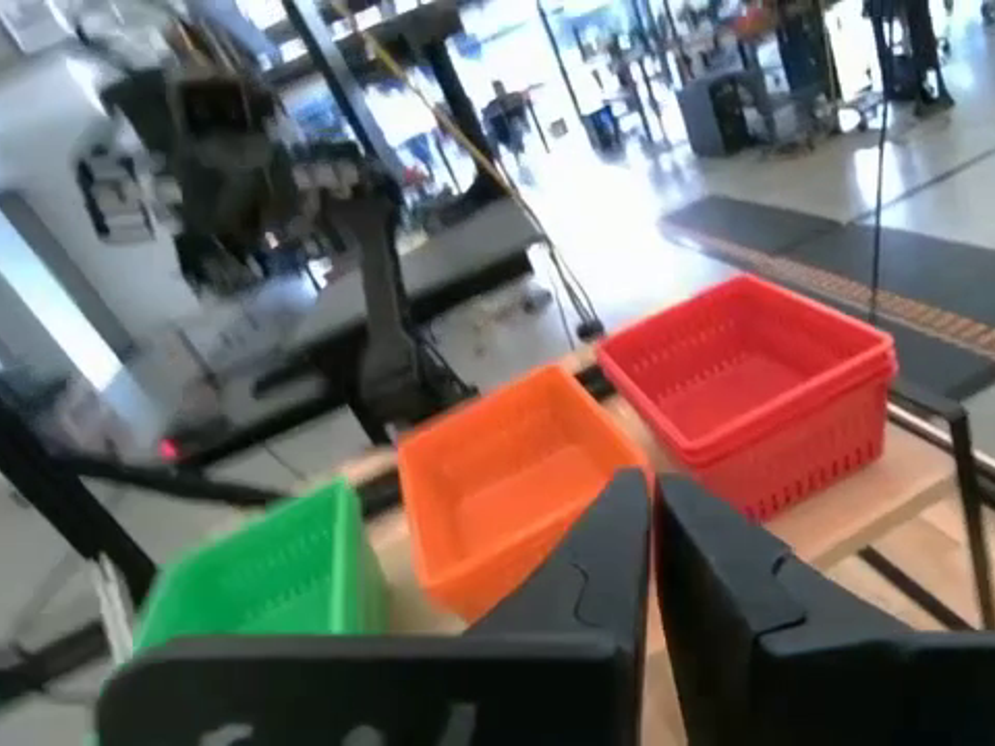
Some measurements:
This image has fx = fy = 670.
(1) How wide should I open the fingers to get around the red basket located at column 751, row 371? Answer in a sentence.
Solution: To grasp the red basket located at column 751, row 371, the gripper must open about 11.9 cm.
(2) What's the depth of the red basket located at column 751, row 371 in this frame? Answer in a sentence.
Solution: The red basket located at column 751, row 371 appears at a camera distance of 44.4 cm.
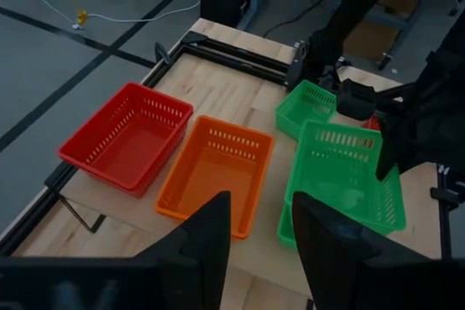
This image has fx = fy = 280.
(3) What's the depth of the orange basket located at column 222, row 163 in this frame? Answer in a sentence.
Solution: The orange basket located at column 222, row 163 appears at a camera distance of 41.6 cm.
